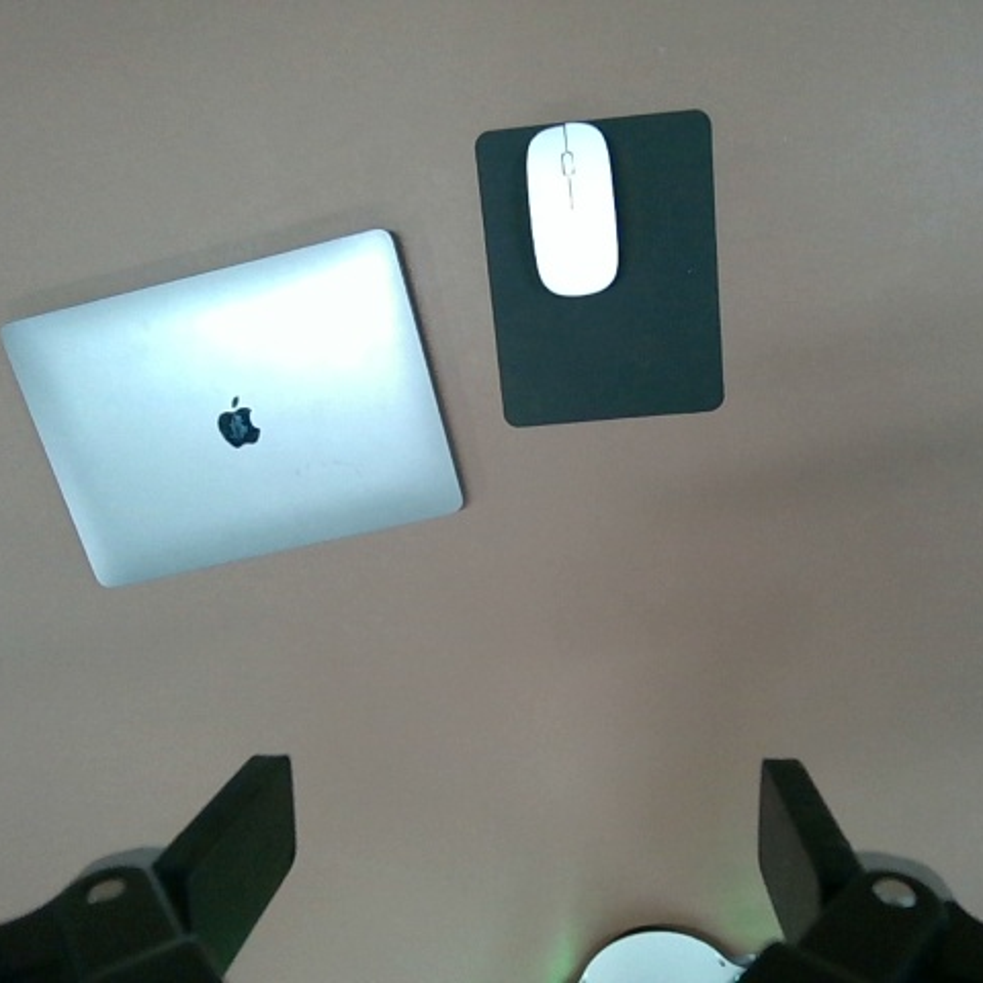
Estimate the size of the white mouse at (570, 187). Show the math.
Physical span: about 11.2 cm
Edge pixels: (565, 126), (579, 295)
Span in the image = sqrt((579 - 565)^2 + (295 - 126)^2) = 170 px
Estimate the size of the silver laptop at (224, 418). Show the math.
Physical span: about 30.7 cm
Edge pixels: (52, 463), (427, 367)
Span in the image = sqrt((427 - 52)^2 + (463 - 367)^2) = 387 px
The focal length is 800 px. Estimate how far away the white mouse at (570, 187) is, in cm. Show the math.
Distance = focal length * physical span / span in the image = 800 * 11.2 / 170 = 52.7 cm
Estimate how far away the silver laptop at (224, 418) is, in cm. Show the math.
Distance = focal length * physical span / span in the image = 800 * 30.7 / 387 = 63.5 cm
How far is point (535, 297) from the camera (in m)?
0.578
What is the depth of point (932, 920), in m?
0.099
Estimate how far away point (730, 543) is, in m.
0.621
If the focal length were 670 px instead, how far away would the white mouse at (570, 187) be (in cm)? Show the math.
Distance = focal length * physical span / span in the image = 670 * 11.2 / 170 = 44.1 cm
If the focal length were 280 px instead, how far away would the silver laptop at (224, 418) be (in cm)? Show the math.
Distance = focal length * physical span / span in the image = 280 * 30.7 / 387 = 22.2 cm
